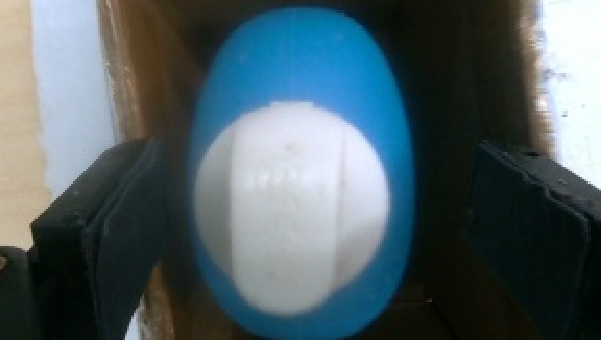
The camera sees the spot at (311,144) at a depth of 6.9 centimeters.
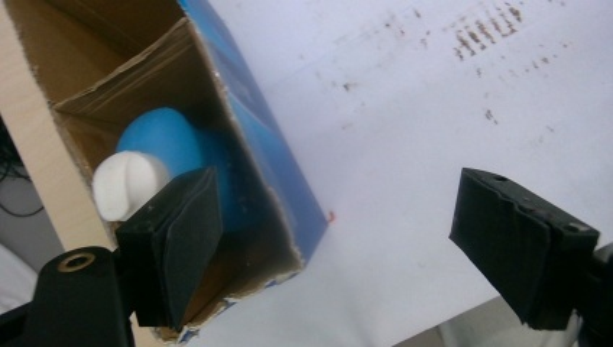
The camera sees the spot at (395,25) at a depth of 32.3 centimeters.
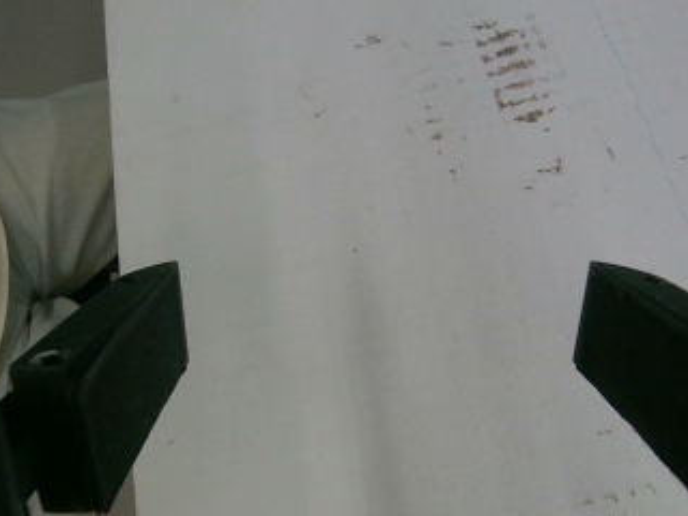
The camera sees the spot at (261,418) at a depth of 22.7 centimeters.
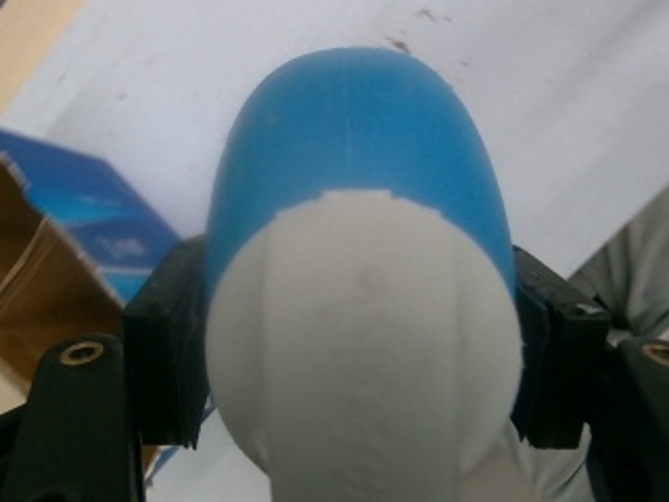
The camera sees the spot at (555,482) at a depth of 54.3 centimeters.
